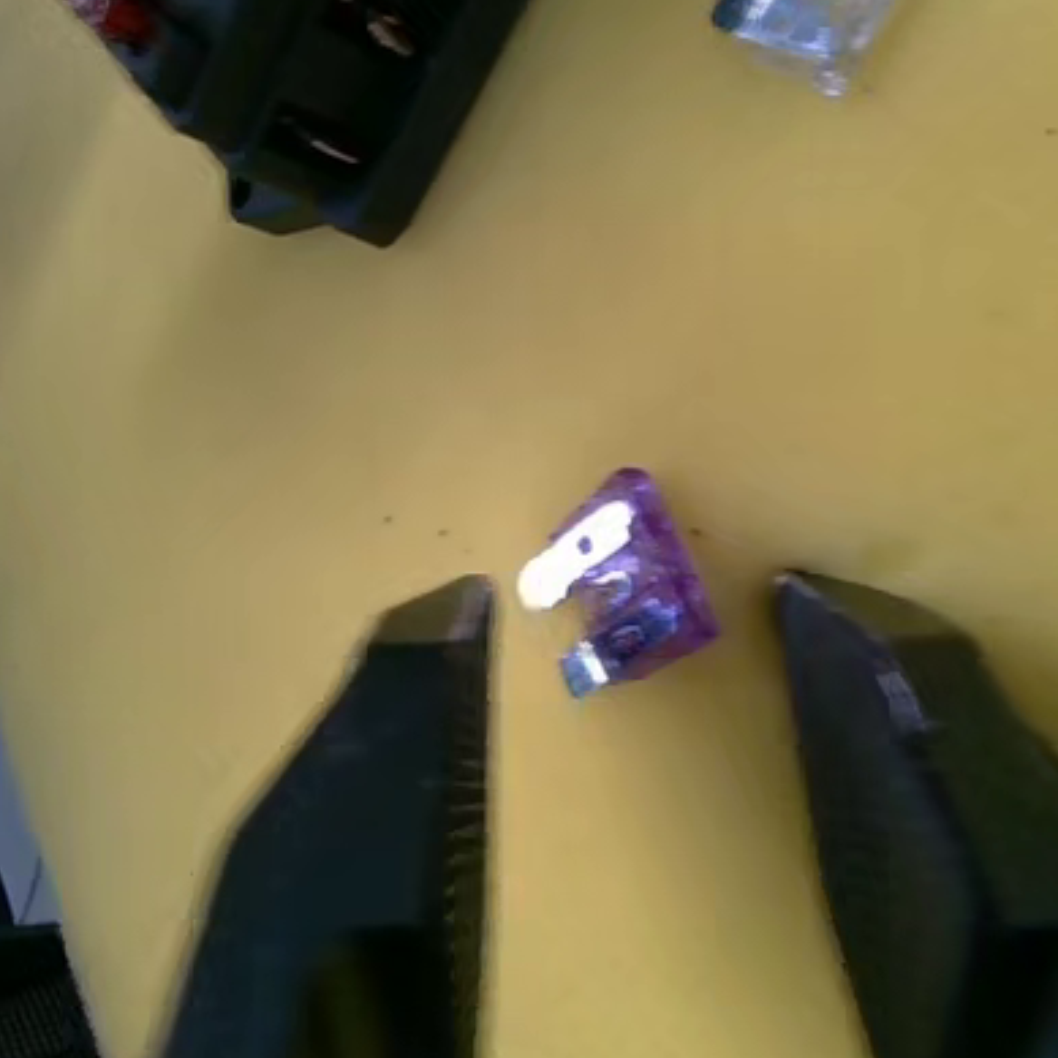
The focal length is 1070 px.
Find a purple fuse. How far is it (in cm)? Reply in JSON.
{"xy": [616, 556], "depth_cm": 10.2}
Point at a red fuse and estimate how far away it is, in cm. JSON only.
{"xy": [121, 17], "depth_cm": 12.2}
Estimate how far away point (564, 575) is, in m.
0.108
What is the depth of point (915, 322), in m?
0.091
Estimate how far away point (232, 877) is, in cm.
6.3
